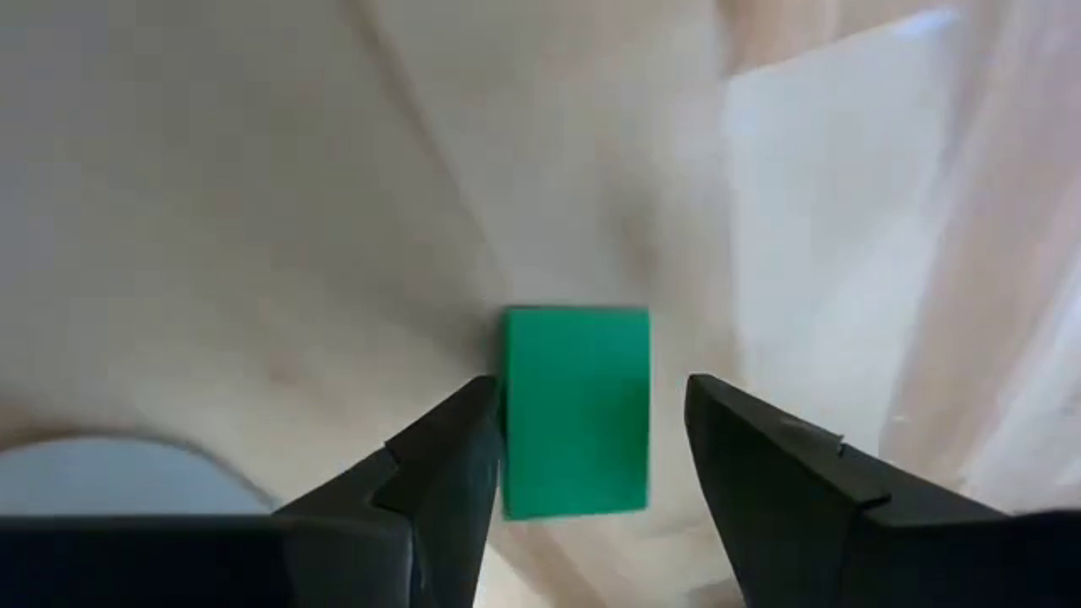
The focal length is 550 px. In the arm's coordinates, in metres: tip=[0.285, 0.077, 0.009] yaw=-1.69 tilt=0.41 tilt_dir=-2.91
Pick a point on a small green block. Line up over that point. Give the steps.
Small green block: at (576, 411)
Going straight down, the gripper lands at: (602, 387)
Error right in the picture ≈ -0.006 m
Error up in the picture ≈ -0.004 m
Picture right, in the arm's axes = (cos(yaw), sin(yaw)) = (cos(-1.69), sin(-1.69)) = (-0.119, -0.993)
Picture up, in the arm's axes = (-sin(yaw), cos(yaw)) = (0.993, -0.119)
Move = error right × picture right + error up × picture up = -0.006 × (-0.119, -0.993) + (-0.004) × (0.993, -0.119) = (-0.003, 0.006) m
New position = tip + move = (0.285, 0.077) + (-0.003, 0.006) = (0.282, 0.083) m
Length of the move = √((-0.003)² + 0.006²) = 0.007 m
Lined up before moving (within 0.02 m)? 0.007 < 0.02, so yes
